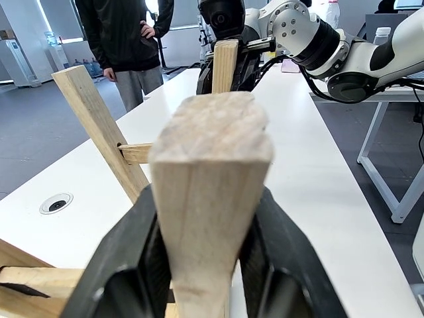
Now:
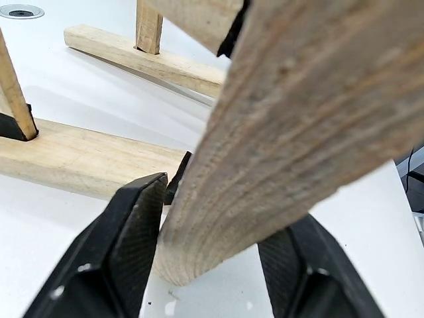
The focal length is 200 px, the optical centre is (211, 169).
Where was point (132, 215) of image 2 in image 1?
on the gripper
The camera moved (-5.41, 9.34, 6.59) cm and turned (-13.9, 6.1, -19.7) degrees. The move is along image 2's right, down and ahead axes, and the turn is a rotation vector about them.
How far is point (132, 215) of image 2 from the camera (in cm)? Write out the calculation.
In image 1: it moves with the camera, so can't triangulate
Estimated depth ≈ 6.3 cm
